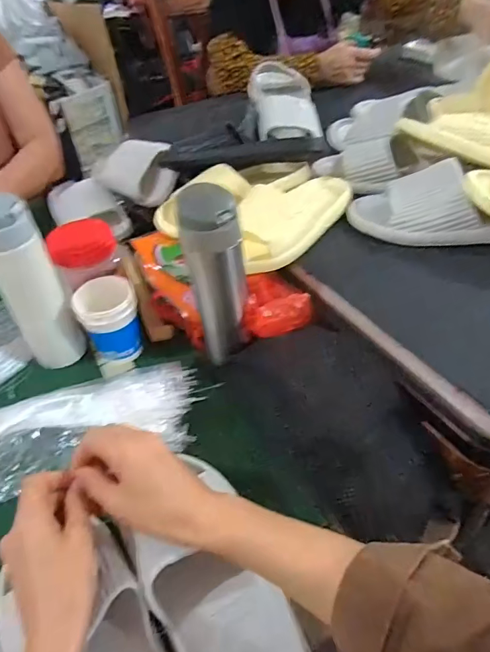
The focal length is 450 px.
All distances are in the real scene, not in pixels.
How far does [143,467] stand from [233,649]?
0.507 ft

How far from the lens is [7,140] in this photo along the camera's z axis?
0.97 m

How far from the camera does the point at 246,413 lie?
1.603ft

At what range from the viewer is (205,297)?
1.711ft

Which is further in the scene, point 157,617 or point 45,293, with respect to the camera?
point 45,293

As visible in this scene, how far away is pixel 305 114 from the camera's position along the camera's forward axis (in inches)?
32.72

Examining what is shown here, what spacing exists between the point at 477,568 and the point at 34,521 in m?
1.10

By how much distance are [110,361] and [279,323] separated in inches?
9.23

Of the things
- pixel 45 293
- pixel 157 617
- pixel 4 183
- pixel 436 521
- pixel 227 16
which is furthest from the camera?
pixel 227 16

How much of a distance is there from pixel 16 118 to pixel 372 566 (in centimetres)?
107.2

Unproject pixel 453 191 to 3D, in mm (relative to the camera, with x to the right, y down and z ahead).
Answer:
(250, -161, 540)

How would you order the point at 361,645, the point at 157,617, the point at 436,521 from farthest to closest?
the point at 436,521
the point at 157,617
the point at 361,645

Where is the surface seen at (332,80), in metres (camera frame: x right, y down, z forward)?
(0.200, -0.564, 1.034)

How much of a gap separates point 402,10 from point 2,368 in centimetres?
125.4

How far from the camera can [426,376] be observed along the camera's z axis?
1.405 ft

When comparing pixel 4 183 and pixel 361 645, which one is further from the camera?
pixel 4 183

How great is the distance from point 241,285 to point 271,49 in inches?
38.03

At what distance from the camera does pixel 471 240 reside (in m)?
0.55

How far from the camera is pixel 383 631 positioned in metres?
0.27

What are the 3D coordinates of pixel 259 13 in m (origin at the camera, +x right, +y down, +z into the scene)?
(0.038, -0.797, 1.148)

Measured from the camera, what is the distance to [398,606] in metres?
0.27

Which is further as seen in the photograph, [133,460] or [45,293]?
[45,293]

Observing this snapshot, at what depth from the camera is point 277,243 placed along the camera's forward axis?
0.55m
